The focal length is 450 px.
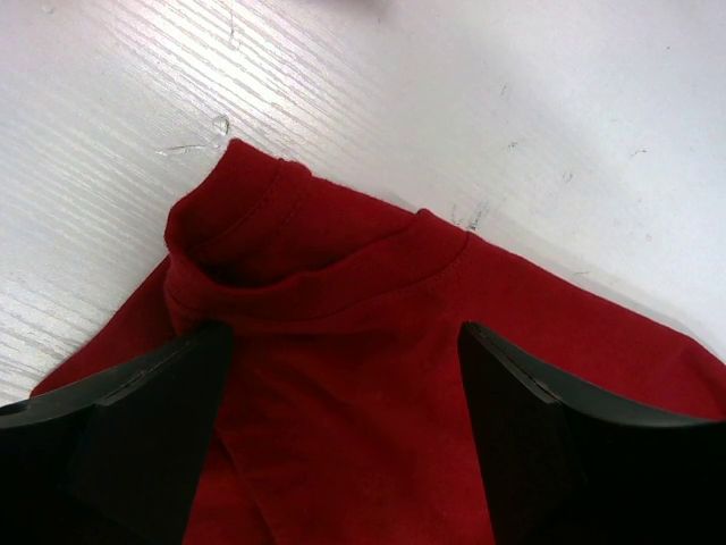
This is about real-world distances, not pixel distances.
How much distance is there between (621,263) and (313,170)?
14.6cm

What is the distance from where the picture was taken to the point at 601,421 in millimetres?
63

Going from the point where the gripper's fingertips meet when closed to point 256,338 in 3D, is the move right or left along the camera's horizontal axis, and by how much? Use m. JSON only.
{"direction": "left", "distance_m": 0.028}

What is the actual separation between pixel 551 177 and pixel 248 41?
0.125m

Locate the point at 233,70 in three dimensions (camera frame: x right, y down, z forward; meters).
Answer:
(-0.039, -0.065, 0.137)

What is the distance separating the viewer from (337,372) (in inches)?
6.24

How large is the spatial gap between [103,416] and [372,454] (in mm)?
112

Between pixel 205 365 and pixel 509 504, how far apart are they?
8.7 cm

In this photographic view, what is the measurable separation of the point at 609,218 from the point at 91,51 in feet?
0.662

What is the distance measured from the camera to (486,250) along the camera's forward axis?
0.166 metres

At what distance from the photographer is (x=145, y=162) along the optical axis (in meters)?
0.134

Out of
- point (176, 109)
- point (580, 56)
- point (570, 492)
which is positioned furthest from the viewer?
point (580, 56)

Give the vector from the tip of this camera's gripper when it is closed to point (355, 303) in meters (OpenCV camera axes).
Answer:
(0.005, -0.009, 0.002)

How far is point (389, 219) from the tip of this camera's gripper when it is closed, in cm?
4.1

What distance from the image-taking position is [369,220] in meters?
0.150

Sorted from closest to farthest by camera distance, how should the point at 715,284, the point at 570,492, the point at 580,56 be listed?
1. the point at 570,492
2. the point at 580,56
3. the point at 715,284

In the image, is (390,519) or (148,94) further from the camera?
(390,519)

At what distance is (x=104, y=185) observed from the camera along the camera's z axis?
13.2 cm

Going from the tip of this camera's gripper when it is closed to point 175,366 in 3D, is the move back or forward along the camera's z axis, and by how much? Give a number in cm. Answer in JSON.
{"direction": "back", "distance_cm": 4.3}

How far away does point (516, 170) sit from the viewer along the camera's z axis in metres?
0.174

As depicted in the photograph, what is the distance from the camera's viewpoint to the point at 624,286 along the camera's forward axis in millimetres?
203

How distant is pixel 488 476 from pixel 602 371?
0.114m

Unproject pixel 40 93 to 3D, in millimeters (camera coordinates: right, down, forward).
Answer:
(-89, -52, 123)

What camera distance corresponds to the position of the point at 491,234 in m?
0.176

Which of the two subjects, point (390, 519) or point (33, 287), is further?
point (390, 519)

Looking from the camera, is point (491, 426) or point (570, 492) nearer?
point (570, 492)

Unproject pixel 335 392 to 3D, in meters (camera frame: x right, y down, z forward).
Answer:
(-0.008, 0.040, 0.159)
